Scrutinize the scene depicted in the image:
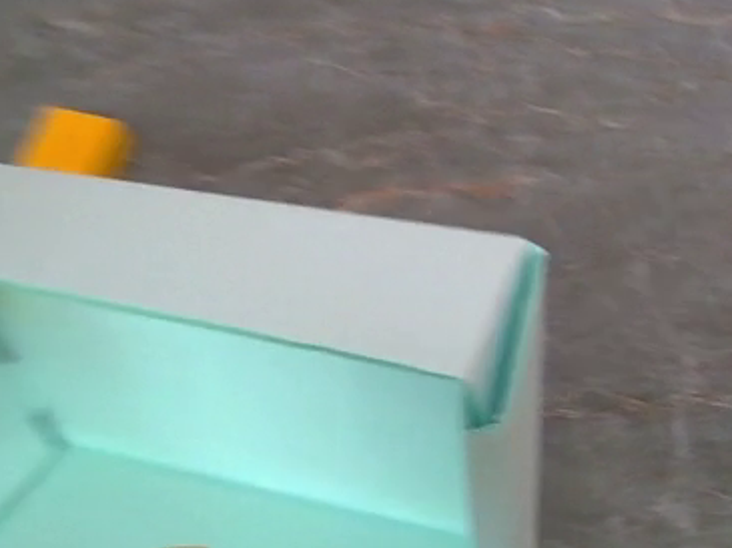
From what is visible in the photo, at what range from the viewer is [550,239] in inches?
12.65

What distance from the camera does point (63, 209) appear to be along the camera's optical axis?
0.161m

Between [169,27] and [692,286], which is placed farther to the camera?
[169,27]

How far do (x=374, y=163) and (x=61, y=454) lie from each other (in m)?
0.174

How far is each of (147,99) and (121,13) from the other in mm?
55

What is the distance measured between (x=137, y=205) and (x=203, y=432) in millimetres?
75

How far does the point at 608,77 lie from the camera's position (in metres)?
0.353

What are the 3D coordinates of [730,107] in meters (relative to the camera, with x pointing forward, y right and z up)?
(0.339, 0.166, 0.076)

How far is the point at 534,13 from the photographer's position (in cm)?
37.3

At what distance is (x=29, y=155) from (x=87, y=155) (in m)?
0.025

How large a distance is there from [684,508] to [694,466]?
1.6 cm

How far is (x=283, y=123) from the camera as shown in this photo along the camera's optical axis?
1.182 feet

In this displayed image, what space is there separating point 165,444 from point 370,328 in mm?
119

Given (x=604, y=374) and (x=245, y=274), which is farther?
(x=604, y=374)

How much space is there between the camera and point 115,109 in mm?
373

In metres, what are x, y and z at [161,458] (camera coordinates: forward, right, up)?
(0.228, -0.057, -0.052)

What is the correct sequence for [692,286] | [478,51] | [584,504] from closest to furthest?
[584,504] < [692,286] < [478,51]

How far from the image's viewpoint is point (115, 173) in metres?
0.358

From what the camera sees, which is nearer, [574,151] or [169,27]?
[574,151]

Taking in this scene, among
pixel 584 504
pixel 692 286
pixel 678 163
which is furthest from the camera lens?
pixel 678 163

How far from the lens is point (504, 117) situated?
34.9 cm

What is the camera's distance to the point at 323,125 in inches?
14.08

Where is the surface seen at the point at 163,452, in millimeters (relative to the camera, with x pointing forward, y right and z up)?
(227, -56, -50)
